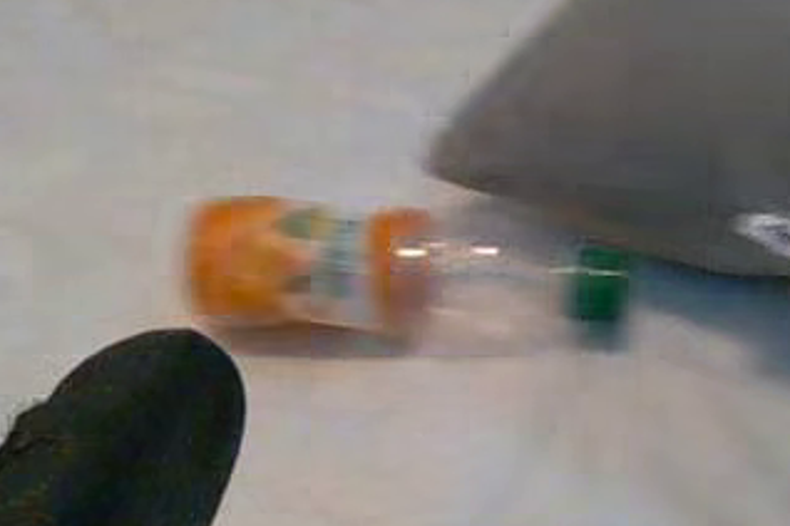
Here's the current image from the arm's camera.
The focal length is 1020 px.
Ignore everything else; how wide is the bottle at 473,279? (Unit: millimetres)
It measures about 54 mm.
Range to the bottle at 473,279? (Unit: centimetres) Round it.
Looks like 42 cm.
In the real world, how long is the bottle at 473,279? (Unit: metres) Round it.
0.18 m end to end.
